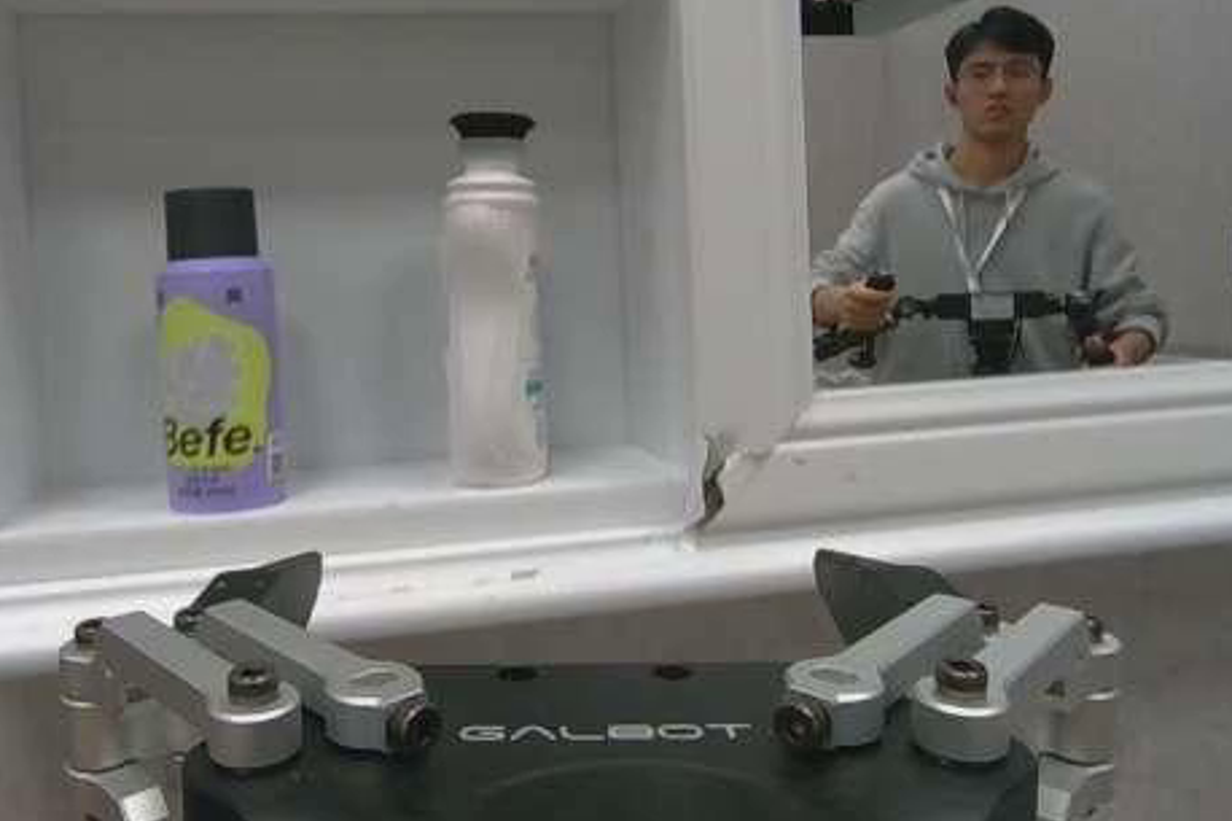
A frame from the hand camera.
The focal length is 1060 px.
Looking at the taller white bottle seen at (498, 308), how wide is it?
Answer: Maybe 35 mm.
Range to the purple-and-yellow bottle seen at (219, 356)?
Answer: Somewhere near 378 mm.
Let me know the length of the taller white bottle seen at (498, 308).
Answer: Looks like 141 mm.
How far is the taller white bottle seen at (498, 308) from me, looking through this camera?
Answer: 398 mm or so.
